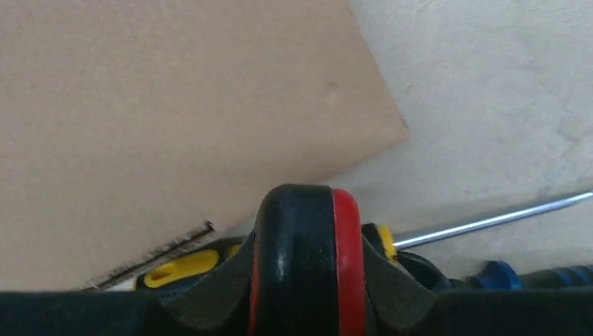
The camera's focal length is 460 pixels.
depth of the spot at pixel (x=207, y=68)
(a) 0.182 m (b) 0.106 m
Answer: a
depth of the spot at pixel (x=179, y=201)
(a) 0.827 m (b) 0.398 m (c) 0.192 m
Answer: c
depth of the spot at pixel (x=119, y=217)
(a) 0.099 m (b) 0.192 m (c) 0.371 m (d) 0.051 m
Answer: b
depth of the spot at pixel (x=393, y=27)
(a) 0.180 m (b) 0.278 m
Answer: a
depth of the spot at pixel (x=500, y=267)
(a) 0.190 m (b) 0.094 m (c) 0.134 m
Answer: a
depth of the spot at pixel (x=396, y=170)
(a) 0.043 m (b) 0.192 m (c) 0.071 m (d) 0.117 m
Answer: b
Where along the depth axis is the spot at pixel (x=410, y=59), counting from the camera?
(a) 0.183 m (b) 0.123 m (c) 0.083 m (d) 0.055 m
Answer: a
